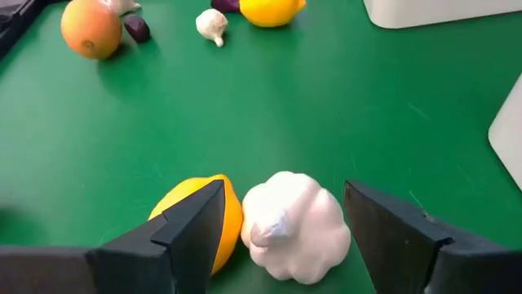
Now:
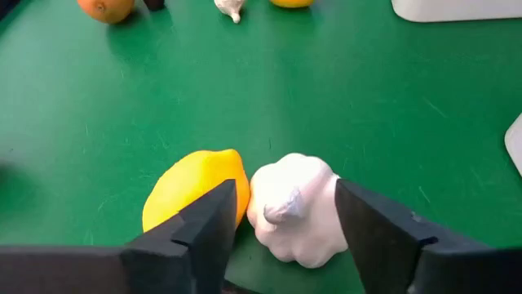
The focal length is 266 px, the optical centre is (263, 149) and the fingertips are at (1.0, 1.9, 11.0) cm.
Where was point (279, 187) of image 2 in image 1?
[269, 207]
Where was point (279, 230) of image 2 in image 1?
[272, 250]
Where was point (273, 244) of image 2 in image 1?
[268, 264]
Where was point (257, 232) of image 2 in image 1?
[251, 253]
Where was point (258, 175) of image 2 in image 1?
[248, 197]
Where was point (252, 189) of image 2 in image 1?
[244, 212]
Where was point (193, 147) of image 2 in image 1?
[186, 175]
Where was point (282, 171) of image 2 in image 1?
[271, 191]
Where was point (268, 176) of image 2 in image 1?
[259, 197]
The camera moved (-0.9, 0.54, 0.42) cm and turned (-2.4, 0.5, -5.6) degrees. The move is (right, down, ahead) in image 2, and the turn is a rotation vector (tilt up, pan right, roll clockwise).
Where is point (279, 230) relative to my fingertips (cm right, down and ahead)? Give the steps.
Match in image 1: (272, 250)
Lens distortion: small
With the camera's turn undone = (272, 250) rotated by (2.4, -0.5, 5.6) degrees = (260, 238)
Shift in x = 260 - 279 = -19 px
Pixels from centre = 260 - 263 = -3 px
Depth = (focal length * move right - pixels from centre * move ahead) / shift = (266 * (-0.9) - (-3) * 0.42) / (-19) = (-239.4 - (-1.26)) / (-19) = -238.14 / (-19) = 12.5 cm
Right of the camera = (x - centre x) * depth / focal length = (279 - 263) * 12.5 / 266 = 0.8 cm
Down from the camera = (y - centre y) * depth / focal length = (230 - 149) * 12.5 / 266 = 3.8 cm
Offset = (right, down, depth) - fingertips = (0.8, 3.8, 12.5) - (1.0, 1.9, 11.0) = (-0.2, 1.9, 1.5) cm
Between the fingers? no
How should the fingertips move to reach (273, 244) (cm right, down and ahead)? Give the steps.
Match in image 1: (268, 264)
Lens distortion: small
With the camera's turn undone = (268, 264) rotated by (2.4, -0.5, 5.6) degrees = (255, 251)
Shift in x = 255 - 273 = -18 px
Pixels from centre = 255 - 263 = -8 px
Depth = (focal length * move right - pixels from centre * move ahead) / shift = (266 * (-0.9) - (-8) * 0.42) / (-18) = (-239.4 - (-3.36)) / (-18) = -236.04 / (-18) = 13.1 cm
Right of the camera = (x - centre x) * depth / focal length = (273 - 263) * 13.1 / 266 = 0.5 cm
Down from the camera = (y - centre y) * depth / focal length = (244 - 149) * 13.1 / 266 = 4.7 cm
Offset = (right, down, depth) - fingertips = (0.5, 4.7, 13.1) - (1.0, 1.9, 11.0) = (-0.5, 2.8, 2.1) cm
Between the fingers? no
